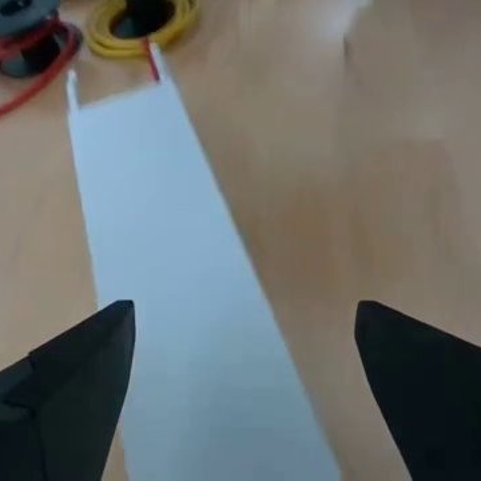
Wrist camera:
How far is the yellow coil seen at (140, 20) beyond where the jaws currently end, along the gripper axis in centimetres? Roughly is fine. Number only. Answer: 24
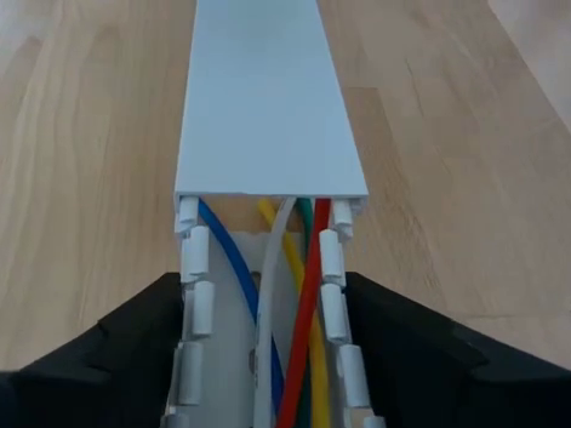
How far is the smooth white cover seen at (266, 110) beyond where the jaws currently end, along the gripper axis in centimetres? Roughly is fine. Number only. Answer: 3
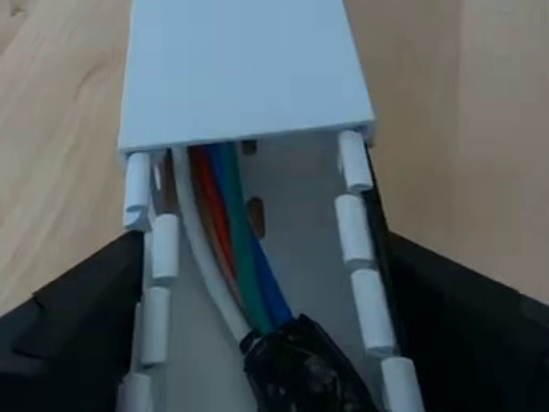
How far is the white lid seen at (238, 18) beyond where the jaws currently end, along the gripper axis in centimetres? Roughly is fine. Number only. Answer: 4
